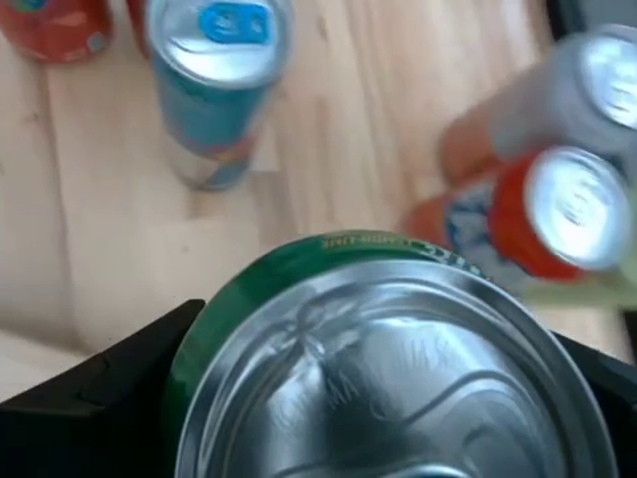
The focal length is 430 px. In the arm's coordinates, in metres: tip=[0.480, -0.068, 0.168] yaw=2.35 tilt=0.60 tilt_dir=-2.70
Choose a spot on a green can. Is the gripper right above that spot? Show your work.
Green can: pixel (389, 372)
Spot straight below the gripper: (341, 316)
Offset right in the image ≈ -0.011 m (measured parallel to the ground, though from here the point appears right of the landing spot)
Offset up in the image ≈ -0.009 m
Image right, in the arm's axes = (cos(yaw), sin(yaw)) = (cos(2.35), sin(2.35)) = (-0.703, 0.711)
Image up, in the arm's axes = (-sin(yaw), cos(yaw)) = (-0.711, -0.703)
Move = offset right × image right + offset up × image up = -0.011 × (-0.703, 0.711) + (-0.009) × (-0.711, -0.703) = (0.014, -0.001) m
Target = tip + move = (0.480, -0.068) + (0.014, -0.001) = (0.494, -0.069) m
Length of the move = √(0.014² + (-0.001)²) = 0.014 m
Lined up (within 0.02 m)? 0.014 < 0.02, so yes
